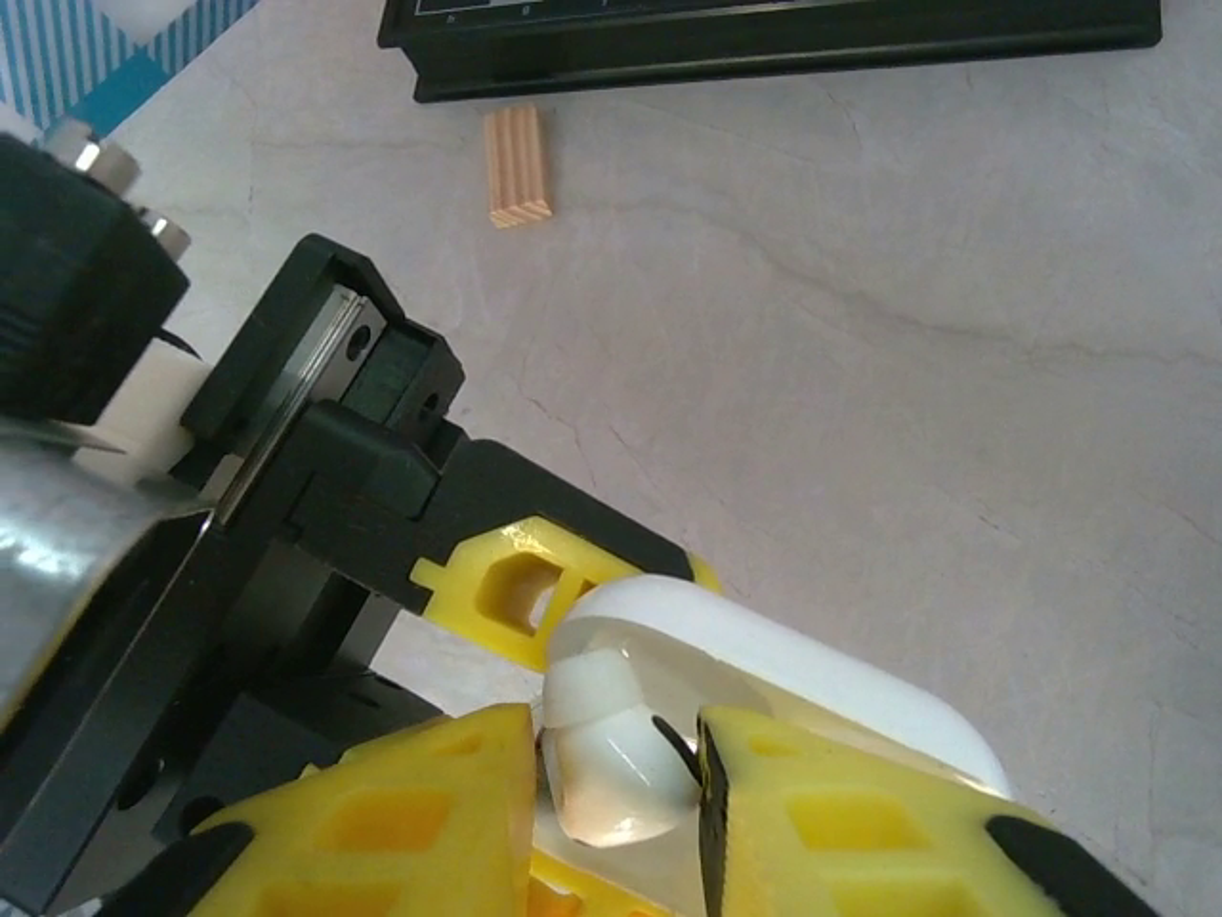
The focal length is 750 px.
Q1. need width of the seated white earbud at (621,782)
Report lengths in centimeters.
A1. Just about 1.7 centimeters.

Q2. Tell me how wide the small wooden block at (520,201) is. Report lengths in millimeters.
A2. Around 29 millimeters, I'd say.

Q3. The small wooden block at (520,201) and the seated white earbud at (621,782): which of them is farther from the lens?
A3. Looks like the small wooden block.

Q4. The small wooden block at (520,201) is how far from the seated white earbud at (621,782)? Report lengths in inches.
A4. Close to 12.7 inches.

